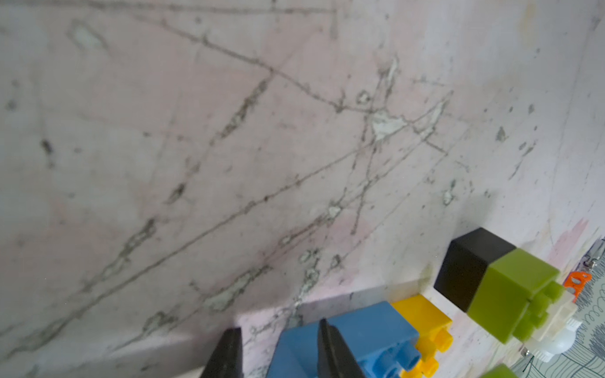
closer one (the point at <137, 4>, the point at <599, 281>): the point at <137, 4>
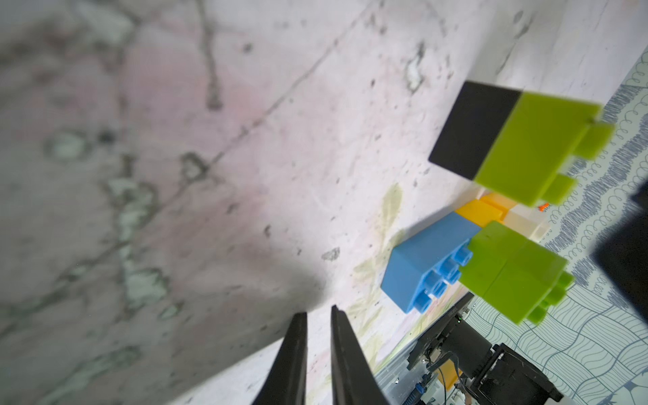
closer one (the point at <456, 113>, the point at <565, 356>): the point at <456, 113>
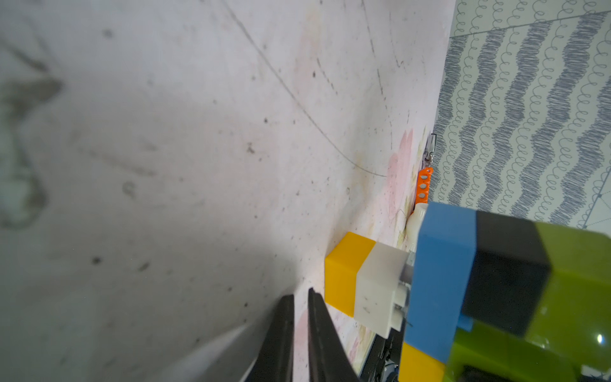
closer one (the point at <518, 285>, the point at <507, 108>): the point at <518, 285>
